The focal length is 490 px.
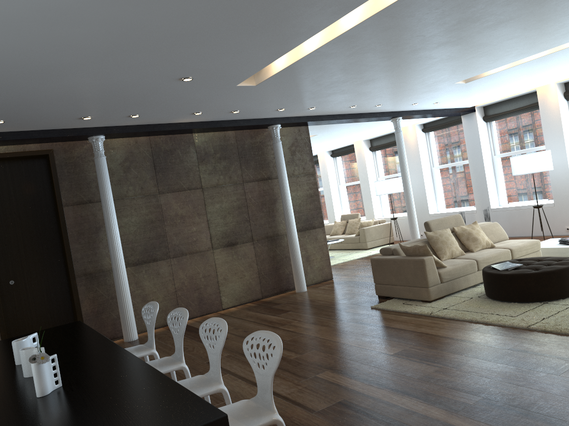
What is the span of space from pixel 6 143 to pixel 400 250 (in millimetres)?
5378

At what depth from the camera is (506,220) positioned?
10.9m

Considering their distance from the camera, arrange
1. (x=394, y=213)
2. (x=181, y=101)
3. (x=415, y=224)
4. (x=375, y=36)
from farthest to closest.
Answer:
1. (x=394, y=213)
2. (x=415, y=224)
3. (x=181, y=101)
4. (x=375, y=36)

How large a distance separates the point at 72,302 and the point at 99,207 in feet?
4.57

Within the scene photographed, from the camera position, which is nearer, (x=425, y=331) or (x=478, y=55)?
(x=425, y=331)

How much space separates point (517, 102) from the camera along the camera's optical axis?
34.7ft

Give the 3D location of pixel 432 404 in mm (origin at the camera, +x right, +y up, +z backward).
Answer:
(1029, -1335, -3437)

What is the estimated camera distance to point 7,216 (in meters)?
6.66

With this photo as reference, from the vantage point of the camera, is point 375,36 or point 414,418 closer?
point 414,418

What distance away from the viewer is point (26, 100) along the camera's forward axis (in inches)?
195

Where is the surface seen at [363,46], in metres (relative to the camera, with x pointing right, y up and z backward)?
(0.81, 1.70, -5.02)

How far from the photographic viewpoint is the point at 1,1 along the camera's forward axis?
2.90 meters

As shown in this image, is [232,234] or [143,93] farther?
[232,234]

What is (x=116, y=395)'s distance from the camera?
2480 mm

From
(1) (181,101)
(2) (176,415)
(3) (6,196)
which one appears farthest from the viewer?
(3) (6,196)

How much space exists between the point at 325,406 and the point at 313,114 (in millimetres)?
5826

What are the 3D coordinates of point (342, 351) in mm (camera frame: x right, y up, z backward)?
(576, -1381, -4889)

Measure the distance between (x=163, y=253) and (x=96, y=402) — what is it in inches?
204

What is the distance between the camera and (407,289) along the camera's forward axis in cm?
646

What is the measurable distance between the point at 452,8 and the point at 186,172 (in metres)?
4.77

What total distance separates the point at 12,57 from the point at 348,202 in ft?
41.8

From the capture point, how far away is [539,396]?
3283 millimetres

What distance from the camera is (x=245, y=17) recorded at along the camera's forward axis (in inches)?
148
